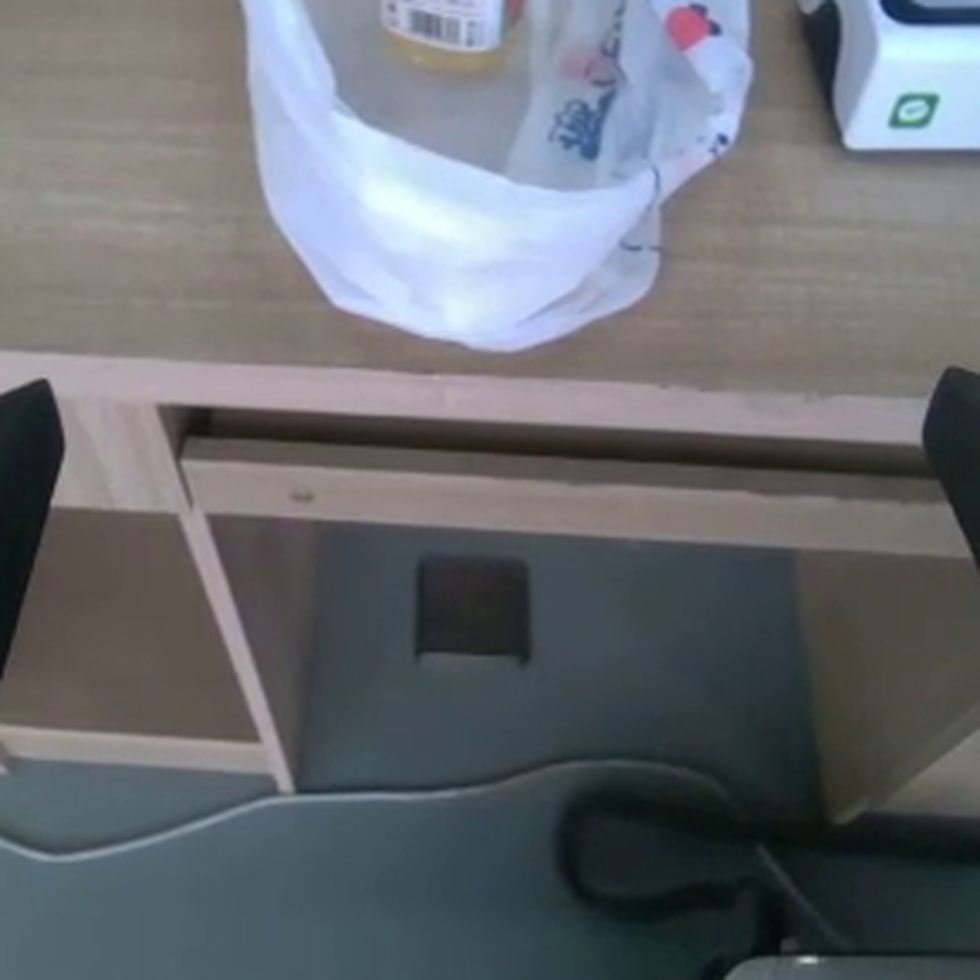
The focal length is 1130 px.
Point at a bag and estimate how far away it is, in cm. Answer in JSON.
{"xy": [464, 190], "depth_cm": 34.5}
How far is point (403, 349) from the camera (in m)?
0.42
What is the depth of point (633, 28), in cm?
47.9
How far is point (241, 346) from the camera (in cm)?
42.4
